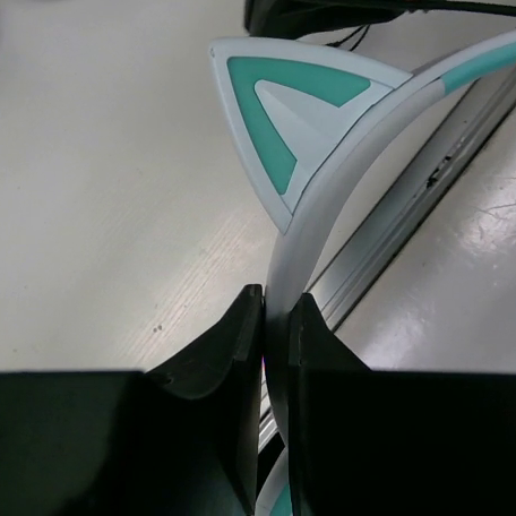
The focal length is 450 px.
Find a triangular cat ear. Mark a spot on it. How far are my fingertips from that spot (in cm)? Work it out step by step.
Where the fingertips would meet: pixel (279, 298), depth ≈ 14.9 cm
Triangular cat ear: pixel (293, 96), depth ≈ 11.4 cm
Forward = object depth - fingertip depth = 11.4 - 14.9 = -3.5 cm
Right of the fingertips ≈ 0.5 cm
Down from the fingertips ≈ -5.5 cm
Total distance = √(forward² + right² + down²) = √((-3.5)² + 0.5² + (-5.5)²) = 6.5 cm
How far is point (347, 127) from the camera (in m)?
0.114
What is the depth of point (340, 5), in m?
0.195
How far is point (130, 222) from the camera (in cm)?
39.8
